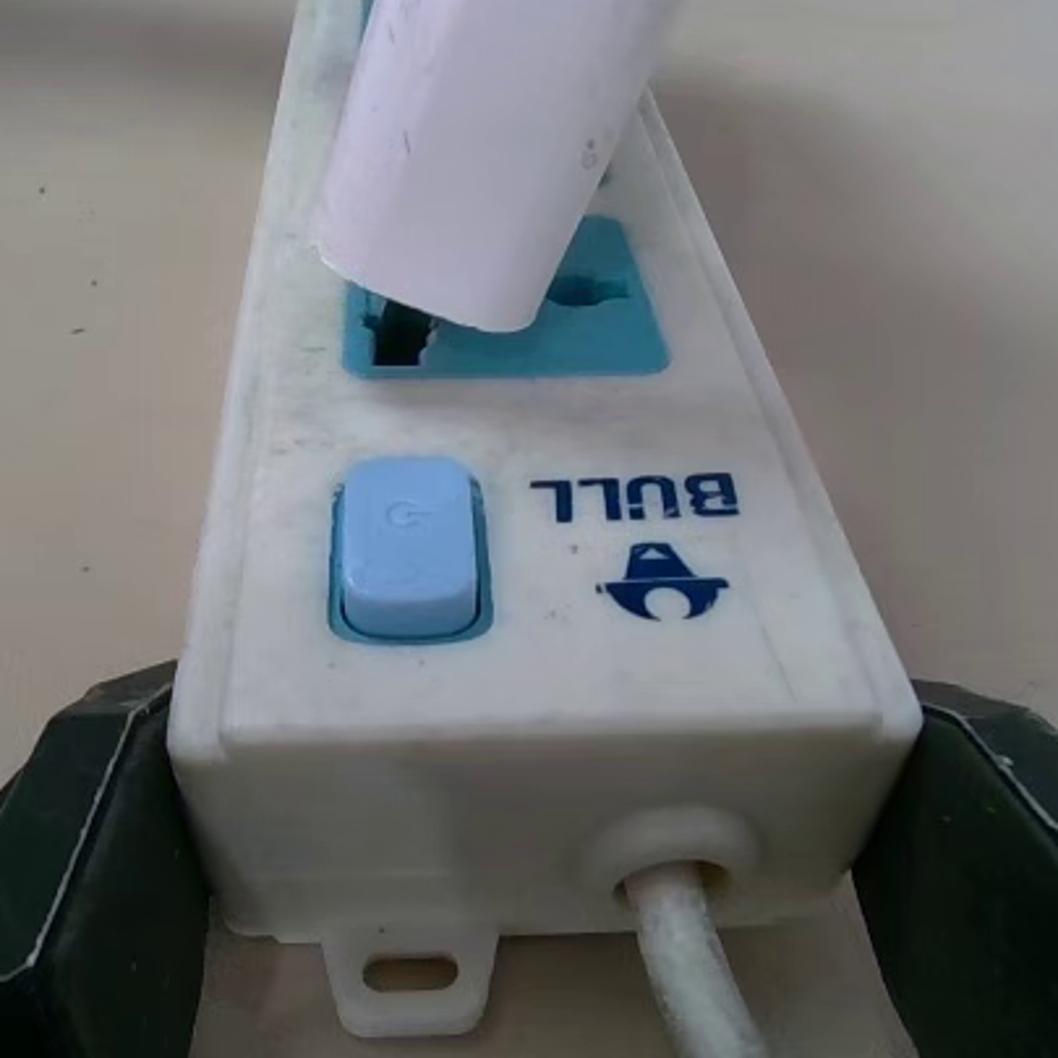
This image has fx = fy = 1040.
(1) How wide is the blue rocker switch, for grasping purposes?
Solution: 1.1 cm
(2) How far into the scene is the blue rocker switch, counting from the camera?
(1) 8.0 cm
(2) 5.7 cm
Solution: (1)
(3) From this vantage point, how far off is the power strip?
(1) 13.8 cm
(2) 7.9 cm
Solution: (2)
